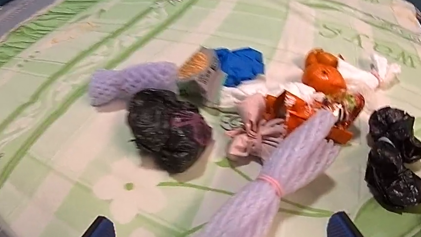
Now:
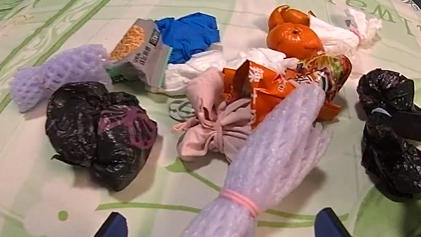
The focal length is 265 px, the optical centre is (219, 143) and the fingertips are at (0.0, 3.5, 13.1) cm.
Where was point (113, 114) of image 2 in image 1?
[183, 116]
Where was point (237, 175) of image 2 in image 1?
[270, 165]
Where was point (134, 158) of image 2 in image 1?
[195, 150]
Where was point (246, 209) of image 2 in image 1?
[273, 188]
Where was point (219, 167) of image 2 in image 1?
[255, 167]
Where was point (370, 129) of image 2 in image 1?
[373, 152]
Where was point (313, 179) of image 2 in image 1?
[325, 184]
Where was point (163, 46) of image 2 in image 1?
[220, 71]
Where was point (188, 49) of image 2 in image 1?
[238, 76]
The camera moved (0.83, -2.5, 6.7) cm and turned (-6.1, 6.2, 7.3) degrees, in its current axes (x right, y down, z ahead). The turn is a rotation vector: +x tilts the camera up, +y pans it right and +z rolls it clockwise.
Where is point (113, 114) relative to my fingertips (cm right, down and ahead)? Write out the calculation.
Match in image 1: (183, 116)
Lens distortion: too large to triangulate
Estimated depth ≈ 17.4 cm
Right of the camera ≈ -7.5 cm
Down from the camera ≈ -2.0 cm
Offset = (right, down, depth) - fingertips = (-7.5, -2.0, 17.4) - (0.0, 3.5, 13.1) = (-7.5, -5.5, 4.3) cm
Is that point where the fingertips would close? no
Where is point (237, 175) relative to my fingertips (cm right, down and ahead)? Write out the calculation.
Match in image 1: (270, 165)
Lens distortion: small
Corrected for the turn = (270, 165) rotated by (6.1, -6.2, -7.3) degrees = (241, 132)
Shift in y = 132 - 175 = -43 px
Pixels from centre = 132 - 143 = -11 px
Depth = (focal length × move down - pixels from centre × move ahead) / shift = (265 × (-2.5) - (-11) × 6.7) / (-43) = (-662.5 - (-73.7)) / (-43) = -588.8 / (-43) = 13.7 cm
Right of the camera = (x - centre x) × depth / focal length = (237 - 219) × 13.7 / 265 = 0.9 cm
Down from the camera = (y - centre y) × depth / focal length = (175 - 143) × 13.7 / 265 = 1.7 cm
Offset = (right, down, depth) - fingertips = (0.9, 1.7, 13.7) - (0.0, 3.5, 13.1) = (0.9, -1.8, 0.6) cm
Is that point where the fingertips would close? maybe
